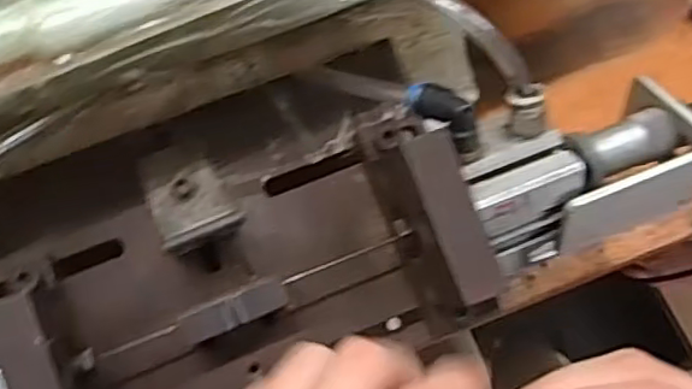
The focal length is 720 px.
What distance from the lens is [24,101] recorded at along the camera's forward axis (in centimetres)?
25.8

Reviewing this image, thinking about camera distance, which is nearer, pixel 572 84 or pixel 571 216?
pixel 571 216

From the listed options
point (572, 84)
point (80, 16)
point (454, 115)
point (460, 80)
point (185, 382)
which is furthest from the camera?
point (572, 84)

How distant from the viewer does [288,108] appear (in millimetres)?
354

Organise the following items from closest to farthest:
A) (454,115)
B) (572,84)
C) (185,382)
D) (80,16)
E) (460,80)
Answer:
(80,16) < (454,115) < (185,382) < (460,80) < (572,84)

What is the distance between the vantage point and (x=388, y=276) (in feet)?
1.16

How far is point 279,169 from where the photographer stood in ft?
1.15

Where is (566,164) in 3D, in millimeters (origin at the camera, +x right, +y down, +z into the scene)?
(90, -12, 310)

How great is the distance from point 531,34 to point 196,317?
0.27m

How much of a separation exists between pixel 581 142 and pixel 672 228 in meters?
0.10

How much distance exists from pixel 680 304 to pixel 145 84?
802mm

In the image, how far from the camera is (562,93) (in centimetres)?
44.0

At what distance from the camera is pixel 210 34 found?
0.28 m

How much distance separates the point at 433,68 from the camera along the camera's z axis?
0.39 meters

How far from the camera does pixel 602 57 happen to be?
17.46 inches

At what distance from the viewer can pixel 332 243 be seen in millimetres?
348

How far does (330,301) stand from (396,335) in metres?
0.04

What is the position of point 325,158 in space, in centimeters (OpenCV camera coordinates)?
(-1.1, -1.8, 35.4)

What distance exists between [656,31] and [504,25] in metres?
0.09

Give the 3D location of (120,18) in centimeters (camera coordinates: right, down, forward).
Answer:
(-8.2, -6.4, 25.6)

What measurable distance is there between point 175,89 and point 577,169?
7.60 inches

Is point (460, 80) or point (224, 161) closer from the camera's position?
point (224, 161)

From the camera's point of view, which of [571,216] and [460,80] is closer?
[571,216]
